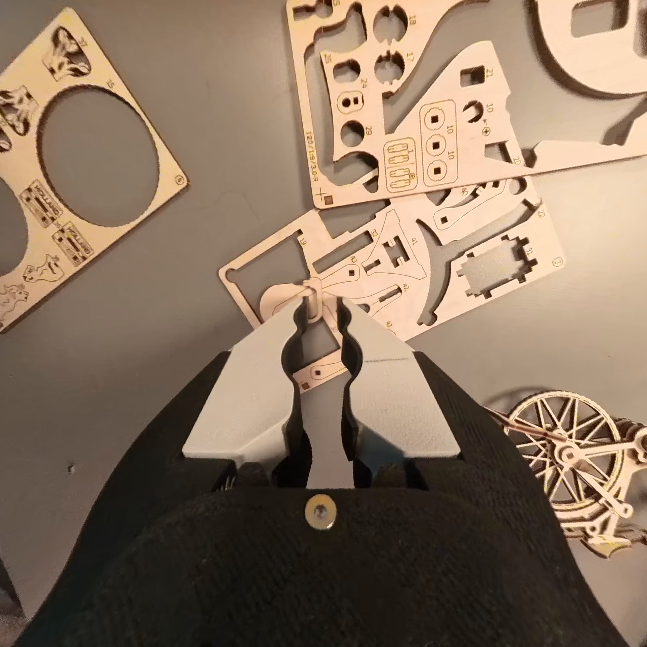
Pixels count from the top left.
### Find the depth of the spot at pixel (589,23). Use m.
0.120

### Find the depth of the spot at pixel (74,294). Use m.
0.168

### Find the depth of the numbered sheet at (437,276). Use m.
0.152

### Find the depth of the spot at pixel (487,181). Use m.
0.134

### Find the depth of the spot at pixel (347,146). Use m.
0.138

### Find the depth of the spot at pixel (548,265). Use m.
0.142

